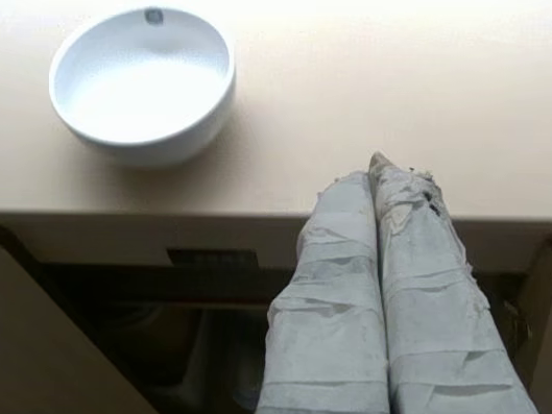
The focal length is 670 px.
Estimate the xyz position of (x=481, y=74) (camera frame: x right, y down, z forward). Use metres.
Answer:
(0.147, -0.094, 0.476)

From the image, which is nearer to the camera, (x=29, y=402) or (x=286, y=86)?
(x=286, y=86)

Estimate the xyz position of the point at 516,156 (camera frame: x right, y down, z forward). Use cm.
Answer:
(15.9, -3.3, 43.7)

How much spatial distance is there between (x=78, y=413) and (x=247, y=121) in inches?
24.25

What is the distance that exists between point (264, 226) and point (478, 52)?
0.671 feet

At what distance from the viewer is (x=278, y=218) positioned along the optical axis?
43.1cm

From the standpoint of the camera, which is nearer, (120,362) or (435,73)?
(435,73)

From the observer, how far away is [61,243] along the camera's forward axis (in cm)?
48.7

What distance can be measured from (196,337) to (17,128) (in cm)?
60.4

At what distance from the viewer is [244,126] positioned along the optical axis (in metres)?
0.469

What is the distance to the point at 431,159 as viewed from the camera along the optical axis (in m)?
0.442

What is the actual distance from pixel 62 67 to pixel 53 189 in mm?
80

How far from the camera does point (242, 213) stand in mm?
432

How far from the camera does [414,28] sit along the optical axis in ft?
1.653

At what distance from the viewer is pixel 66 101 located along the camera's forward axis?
1.386 ft

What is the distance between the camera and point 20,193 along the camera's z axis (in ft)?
1.492
